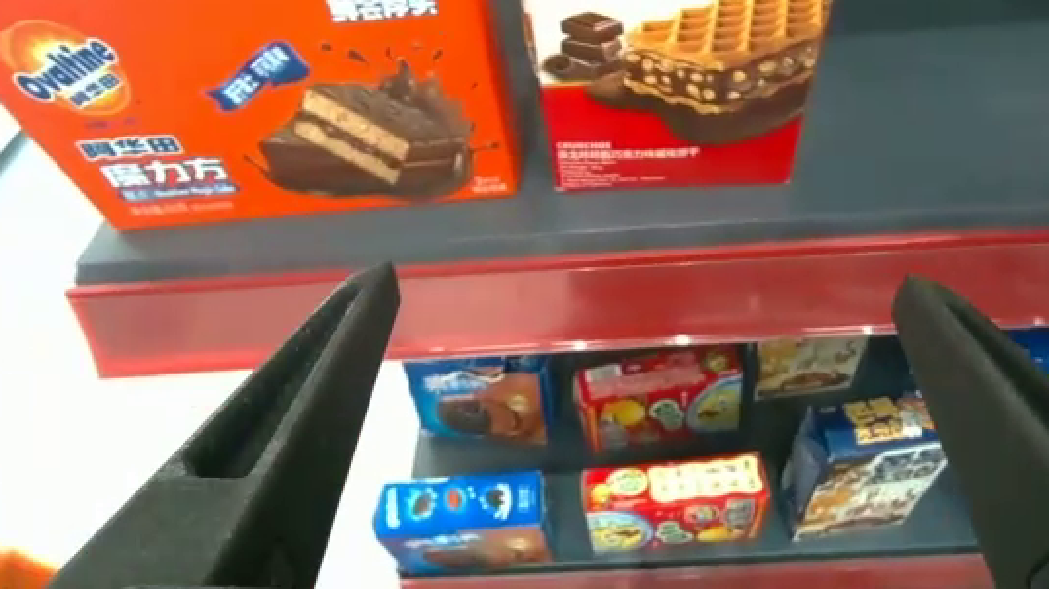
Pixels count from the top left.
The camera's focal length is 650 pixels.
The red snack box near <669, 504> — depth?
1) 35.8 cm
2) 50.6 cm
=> 2)
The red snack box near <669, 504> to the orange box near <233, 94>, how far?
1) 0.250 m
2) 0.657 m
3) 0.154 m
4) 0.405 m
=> 4)
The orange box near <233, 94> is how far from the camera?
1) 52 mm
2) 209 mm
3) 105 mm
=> 2)
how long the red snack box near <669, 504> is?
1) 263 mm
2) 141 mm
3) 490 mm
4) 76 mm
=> 2)
